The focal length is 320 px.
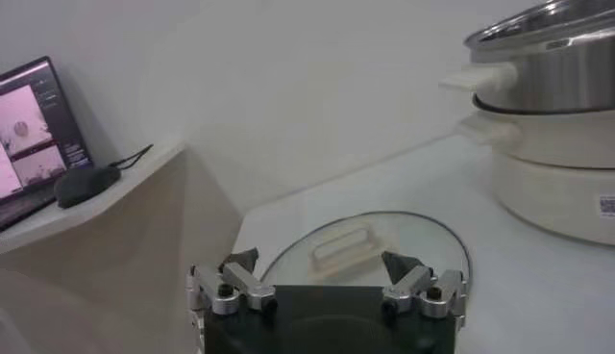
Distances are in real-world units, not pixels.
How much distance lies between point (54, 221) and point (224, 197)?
372mm

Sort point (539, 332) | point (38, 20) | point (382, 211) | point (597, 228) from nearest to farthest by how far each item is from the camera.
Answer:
1. point (539, 332)
2. point (597, 228)
3. point (382, 211)
4. point (38, 20)

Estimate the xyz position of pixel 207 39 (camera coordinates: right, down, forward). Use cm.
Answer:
(-19.8, -26.9, 61.3)

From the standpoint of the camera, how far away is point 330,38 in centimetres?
61.7

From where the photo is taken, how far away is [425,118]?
2.228ft

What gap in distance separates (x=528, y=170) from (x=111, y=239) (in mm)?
842

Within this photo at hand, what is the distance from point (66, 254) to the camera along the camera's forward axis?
771mm

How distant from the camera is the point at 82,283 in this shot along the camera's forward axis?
80.1 cm

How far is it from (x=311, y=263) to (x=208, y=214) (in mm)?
433

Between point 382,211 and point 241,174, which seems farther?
point 241,174

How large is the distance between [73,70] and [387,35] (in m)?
0.631

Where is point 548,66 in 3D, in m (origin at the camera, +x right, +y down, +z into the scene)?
(0.201, -0.093, 0.262)

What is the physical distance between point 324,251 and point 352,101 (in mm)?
378

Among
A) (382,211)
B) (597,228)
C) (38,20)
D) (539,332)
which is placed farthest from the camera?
(38,20)

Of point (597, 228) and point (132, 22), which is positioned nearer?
point (597, 228)

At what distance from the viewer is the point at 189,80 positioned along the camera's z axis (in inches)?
25.18

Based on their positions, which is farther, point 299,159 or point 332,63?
point 299,159

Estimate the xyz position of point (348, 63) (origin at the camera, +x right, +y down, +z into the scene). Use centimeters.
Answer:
(8.0, -22.9, 63.5)

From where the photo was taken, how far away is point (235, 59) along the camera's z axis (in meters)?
0.627

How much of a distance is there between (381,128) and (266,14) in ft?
1.066

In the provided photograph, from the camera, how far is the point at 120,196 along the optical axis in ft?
1.444

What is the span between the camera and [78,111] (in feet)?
2.154

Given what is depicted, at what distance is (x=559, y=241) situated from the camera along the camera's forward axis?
1.101 ft
